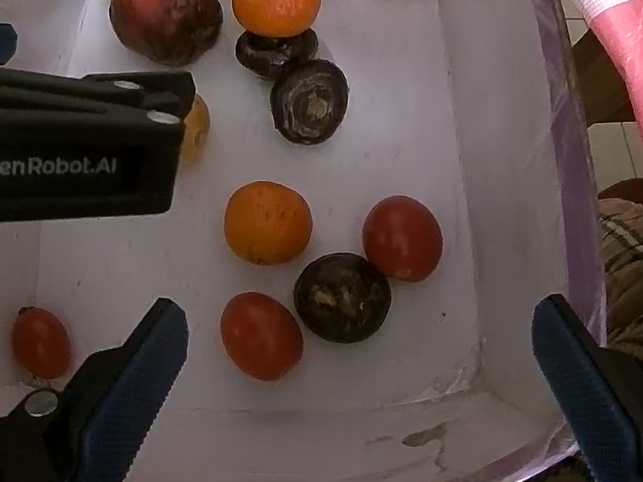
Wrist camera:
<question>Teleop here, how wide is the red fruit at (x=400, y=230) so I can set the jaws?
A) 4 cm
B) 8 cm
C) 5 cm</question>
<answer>A</answer>
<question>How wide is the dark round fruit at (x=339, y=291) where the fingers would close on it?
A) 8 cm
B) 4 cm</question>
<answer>B</answer>
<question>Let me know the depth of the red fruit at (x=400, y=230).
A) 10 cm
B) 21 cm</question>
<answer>B</answer>
